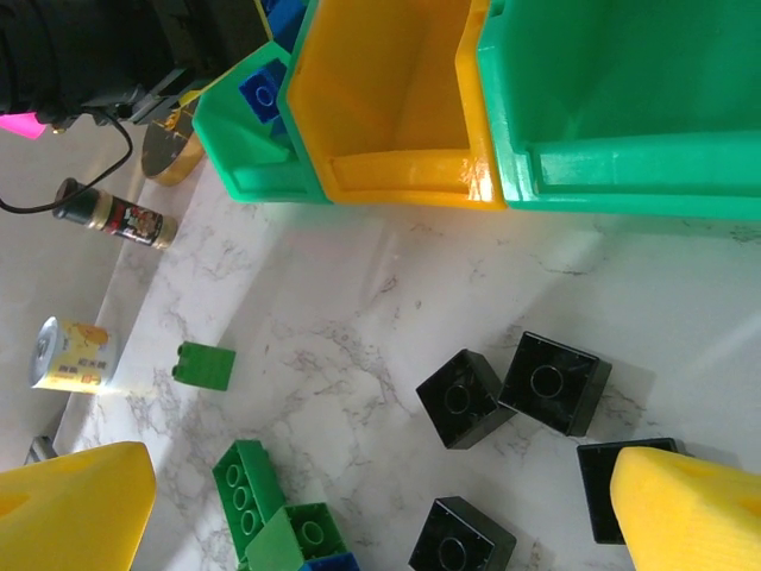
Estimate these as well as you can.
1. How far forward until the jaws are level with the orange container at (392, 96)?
0.258 meters
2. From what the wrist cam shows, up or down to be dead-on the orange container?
up
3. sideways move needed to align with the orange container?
right 0.005 meters
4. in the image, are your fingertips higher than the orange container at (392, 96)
no
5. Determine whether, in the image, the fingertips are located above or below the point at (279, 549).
above
